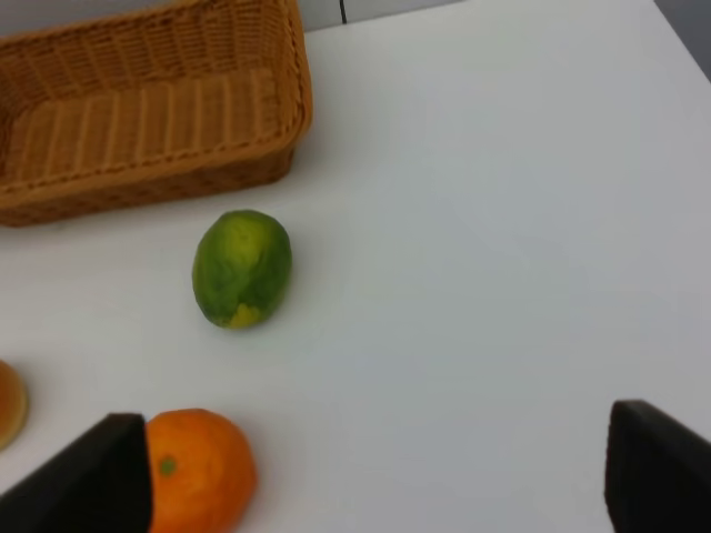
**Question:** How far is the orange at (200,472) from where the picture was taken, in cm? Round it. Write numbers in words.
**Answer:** thirty-five centimetres

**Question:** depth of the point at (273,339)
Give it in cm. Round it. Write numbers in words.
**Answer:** forty-five centimetres

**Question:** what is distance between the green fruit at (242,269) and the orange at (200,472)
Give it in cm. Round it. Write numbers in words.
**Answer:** thirteen centimetres

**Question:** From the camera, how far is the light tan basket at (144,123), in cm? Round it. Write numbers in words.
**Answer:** fifty-eight centimetres

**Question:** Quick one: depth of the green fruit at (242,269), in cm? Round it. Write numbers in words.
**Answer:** forty-two centimetres

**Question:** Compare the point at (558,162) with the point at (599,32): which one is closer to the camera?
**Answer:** the point at (558,162)

